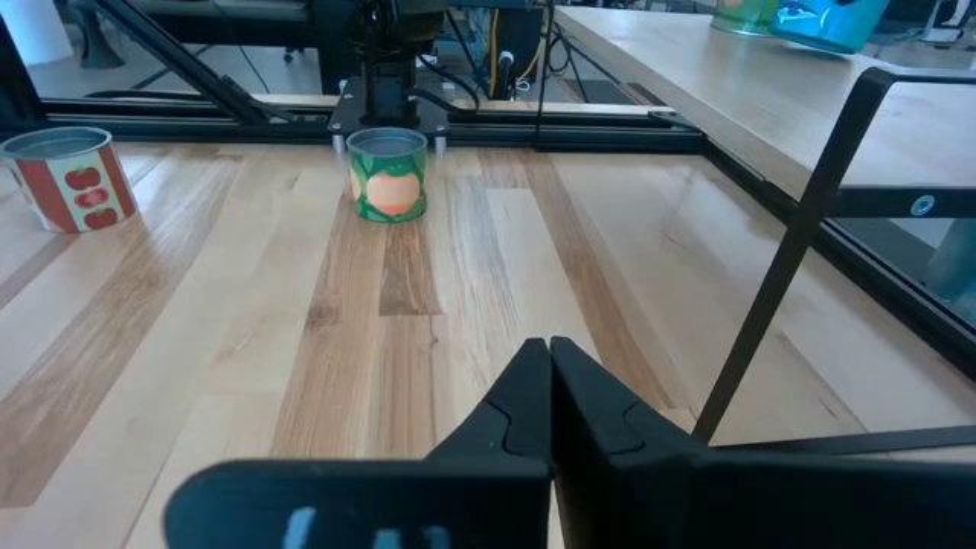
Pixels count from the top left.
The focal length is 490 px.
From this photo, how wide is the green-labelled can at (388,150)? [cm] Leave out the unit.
5.7
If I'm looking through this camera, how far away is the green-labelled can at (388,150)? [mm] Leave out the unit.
412
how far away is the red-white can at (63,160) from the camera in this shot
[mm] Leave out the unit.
337
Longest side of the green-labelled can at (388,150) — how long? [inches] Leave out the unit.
3.2
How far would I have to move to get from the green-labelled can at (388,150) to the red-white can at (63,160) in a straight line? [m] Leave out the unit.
0.226
